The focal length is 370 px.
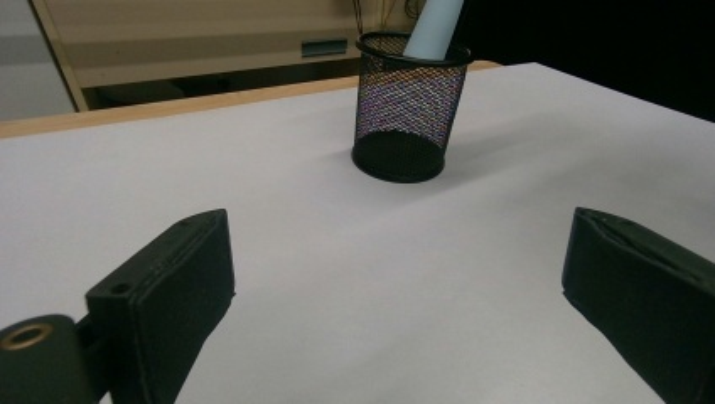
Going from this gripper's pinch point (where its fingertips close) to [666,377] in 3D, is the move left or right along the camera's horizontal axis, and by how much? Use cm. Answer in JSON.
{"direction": "right", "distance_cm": 4.6}

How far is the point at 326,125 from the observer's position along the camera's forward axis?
37.9 cm

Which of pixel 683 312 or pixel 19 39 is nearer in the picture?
pixel 683 312

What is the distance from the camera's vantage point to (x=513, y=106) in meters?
0.46

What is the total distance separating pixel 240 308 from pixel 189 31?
51.99 inches

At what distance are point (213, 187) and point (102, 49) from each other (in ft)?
3.91

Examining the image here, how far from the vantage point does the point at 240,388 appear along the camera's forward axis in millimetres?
159

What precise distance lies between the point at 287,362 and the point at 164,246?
119mm

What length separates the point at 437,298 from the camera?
206 millimetres

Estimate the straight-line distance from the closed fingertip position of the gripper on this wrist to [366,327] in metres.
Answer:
0.09

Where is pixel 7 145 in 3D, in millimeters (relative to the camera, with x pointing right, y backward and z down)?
(-298, -309, -48)

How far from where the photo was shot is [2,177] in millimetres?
272

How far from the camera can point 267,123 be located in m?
0.37

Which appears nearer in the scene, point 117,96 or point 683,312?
point 683,312

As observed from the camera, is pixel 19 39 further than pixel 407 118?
Yes

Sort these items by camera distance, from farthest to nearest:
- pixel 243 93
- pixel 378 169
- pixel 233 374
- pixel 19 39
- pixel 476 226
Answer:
1. pixel 19 39
2. pixel 243 93
3. pixel 378 169
4. pixel 476 226
5. pixel 233 374

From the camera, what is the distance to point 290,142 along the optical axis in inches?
13.60

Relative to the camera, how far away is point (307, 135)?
0.36 metres

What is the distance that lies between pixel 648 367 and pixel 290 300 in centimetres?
16.0

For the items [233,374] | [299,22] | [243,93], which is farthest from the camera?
[299,22]

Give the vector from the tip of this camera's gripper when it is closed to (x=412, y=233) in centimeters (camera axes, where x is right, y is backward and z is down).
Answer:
(2.8, -13.7, 1.4)

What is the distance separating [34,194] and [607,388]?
14.58 inches

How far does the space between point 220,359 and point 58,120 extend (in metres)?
0.38

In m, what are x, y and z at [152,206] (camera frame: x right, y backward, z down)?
(-0.145, -0.257, 0.003)

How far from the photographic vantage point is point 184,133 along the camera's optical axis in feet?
1.14

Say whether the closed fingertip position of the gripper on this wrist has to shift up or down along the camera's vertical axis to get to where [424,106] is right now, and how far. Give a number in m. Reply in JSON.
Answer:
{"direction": "up", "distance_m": 0.077}

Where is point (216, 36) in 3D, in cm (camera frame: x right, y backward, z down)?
(-49.7, -128.4, -58.5)
